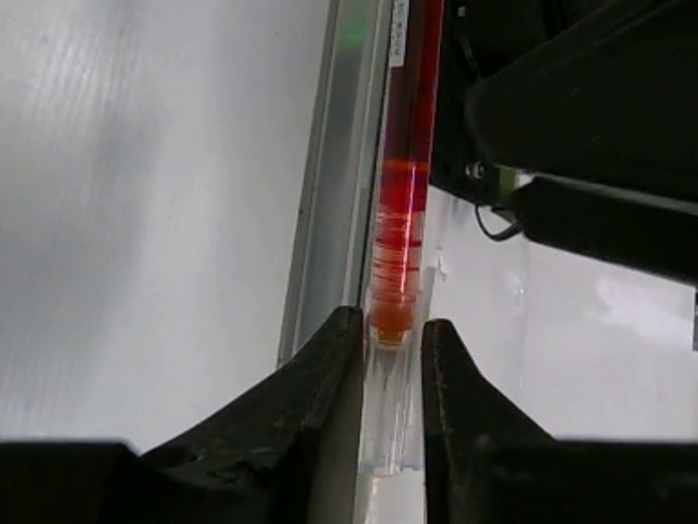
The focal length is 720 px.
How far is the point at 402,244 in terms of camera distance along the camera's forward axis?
14.3 cm

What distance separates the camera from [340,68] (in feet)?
1.156

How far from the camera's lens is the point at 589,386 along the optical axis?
1.817ft

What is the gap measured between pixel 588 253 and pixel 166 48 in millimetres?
193

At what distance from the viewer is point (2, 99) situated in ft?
0.783

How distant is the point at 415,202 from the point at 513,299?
33.7cm

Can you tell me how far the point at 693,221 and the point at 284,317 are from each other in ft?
0.680

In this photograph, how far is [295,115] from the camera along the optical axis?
330 millimetres

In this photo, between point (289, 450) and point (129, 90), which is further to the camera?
point (129, 90)

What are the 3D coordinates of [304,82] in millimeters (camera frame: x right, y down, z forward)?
(-20, -83, 334)

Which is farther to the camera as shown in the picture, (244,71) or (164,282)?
(244,71)

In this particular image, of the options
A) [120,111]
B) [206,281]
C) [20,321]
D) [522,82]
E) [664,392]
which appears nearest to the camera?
[522,82]

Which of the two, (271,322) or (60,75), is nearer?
(60,75)

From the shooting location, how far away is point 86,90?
258mm

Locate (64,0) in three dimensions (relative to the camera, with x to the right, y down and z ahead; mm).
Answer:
(-97, -90, 253)

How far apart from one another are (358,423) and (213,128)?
7.52 inches

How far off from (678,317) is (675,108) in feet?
2.247

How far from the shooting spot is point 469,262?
423 millimetres

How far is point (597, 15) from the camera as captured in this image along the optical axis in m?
0.104

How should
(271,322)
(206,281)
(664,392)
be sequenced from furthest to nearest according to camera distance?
(664,392), (271,322), (206,281)

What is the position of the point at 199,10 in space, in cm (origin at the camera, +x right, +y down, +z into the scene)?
(-6.0, -10.2, 29.2)

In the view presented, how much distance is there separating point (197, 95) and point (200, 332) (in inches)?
3.72

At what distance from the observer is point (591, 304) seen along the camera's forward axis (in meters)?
0.557
